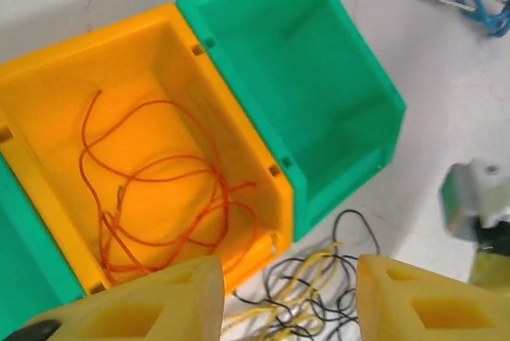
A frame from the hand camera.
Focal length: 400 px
what correction lines the end effector up with the orange bin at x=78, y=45? horizontal and vertical -> 11.4 centimeters to the left and 1.7 centimeters up
Quick check: fingertips to the orange bin, along the approach axis, how far? -> approx. 14.6 centimeters
